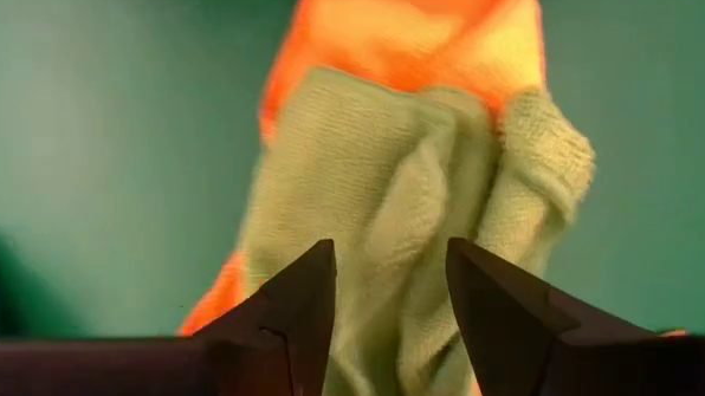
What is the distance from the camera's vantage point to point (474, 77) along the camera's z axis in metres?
0.126

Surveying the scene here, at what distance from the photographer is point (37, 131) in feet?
0.537

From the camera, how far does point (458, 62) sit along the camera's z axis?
12.5cm

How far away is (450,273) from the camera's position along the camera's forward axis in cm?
10.1

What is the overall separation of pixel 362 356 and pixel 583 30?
0.469ft

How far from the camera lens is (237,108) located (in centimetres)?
15.5

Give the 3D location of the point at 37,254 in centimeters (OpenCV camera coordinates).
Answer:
(-14.7, 2.6, 17.6)

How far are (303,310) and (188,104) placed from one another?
122mm

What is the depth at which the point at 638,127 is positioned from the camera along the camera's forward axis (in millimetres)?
145

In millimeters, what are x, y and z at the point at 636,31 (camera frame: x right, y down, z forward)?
(104, -61, 138)

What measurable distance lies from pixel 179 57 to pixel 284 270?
11.4cm

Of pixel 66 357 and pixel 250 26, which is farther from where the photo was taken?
pixel 250 26

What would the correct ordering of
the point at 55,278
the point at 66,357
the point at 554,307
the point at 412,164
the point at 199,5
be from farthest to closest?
1. the point at 55,278
2. the point at 199,5
3. the point at 412,164
4. the point at 554,307
5. the point at 66,357

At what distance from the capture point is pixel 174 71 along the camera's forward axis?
154mm

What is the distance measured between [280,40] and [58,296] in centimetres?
15.9

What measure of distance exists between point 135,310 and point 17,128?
9.5 cm

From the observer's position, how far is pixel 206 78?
0.153 m

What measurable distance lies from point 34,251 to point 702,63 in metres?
0.288

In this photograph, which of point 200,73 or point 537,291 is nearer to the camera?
point 537,291

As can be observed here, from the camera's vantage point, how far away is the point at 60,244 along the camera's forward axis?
0.174 meters

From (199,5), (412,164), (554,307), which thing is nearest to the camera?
(554,307)

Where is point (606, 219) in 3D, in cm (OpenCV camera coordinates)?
(10.3, 0.9, 15.4)

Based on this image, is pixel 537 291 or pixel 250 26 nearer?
pixel 537 291
